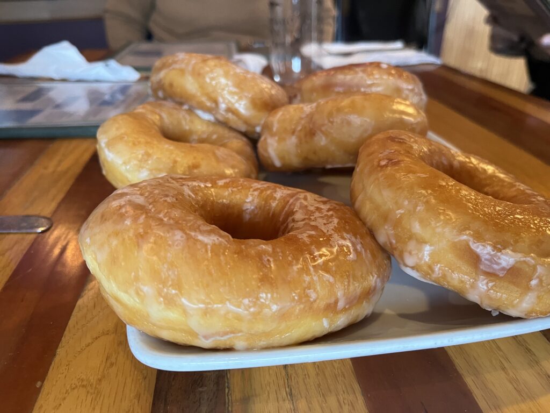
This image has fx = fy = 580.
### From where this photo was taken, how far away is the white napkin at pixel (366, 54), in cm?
61.0 cm.

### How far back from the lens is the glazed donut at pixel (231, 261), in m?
0.202 m.

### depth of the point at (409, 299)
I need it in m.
0.233 m.

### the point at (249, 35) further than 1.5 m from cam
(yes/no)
No.

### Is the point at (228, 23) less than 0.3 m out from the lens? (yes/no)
No.

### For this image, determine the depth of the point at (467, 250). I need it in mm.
212 mm.

